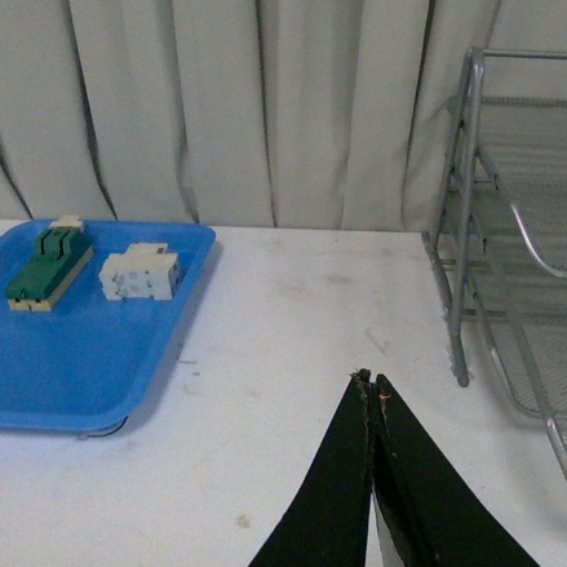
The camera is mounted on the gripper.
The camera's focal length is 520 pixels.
> At what distance from the camera does the white block @ (137, 274) appear? (Unit: centimetres) Number only.
55.4
> is the white block @ (137, 274) over 18 centimetres wide
Return a boolean.
False
> How wide do my fingers need to spread to hold the green-and-beige block @ (48, 266)? (Unit: centimetres) Number only.
5.6
> Length of the green-and-beige block @ (48, 266)? (Unit: centimetres) Number only.
12.3
> I want to know how far the green-and-beige block @ (48, 266) is from the white block @ (137, 274). (Unit: centimetres) Number only.
10.8
